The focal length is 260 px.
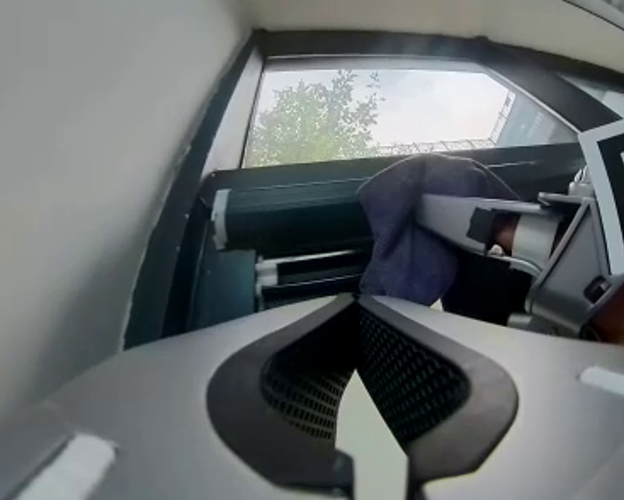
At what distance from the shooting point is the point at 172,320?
19.1 centimetres

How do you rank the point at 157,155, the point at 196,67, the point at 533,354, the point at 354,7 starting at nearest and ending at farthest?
the point at 533,354 < the point at 157,155 < the point at 196,67 < the point at 354,7

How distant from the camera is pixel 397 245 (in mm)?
173

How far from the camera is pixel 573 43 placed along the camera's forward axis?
0.636 m

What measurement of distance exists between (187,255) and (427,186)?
207mm

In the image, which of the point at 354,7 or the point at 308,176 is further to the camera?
the point at 354,7

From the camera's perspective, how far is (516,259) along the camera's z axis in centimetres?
11.5

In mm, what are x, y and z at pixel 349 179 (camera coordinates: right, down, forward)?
(34, -65, 230)

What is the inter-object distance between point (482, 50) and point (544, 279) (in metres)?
1.175

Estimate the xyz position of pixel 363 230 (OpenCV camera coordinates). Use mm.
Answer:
(44, -16, 223)

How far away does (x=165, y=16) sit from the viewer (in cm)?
19.4

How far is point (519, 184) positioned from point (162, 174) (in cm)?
38.3

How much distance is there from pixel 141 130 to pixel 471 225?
0.900 ft

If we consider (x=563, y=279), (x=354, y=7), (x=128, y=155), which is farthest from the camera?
(x=354, y=7)

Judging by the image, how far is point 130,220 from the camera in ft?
0.638

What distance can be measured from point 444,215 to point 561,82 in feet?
2.766

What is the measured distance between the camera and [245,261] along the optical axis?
0.214m

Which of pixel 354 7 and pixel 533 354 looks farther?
pixel 354 7

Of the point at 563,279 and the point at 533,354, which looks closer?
the point at 533,354

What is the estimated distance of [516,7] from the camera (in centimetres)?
55.4

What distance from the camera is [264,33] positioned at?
700mm

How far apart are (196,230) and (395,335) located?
214mm

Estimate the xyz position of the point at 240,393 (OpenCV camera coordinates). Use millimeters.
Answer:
(-17, 34, 59)
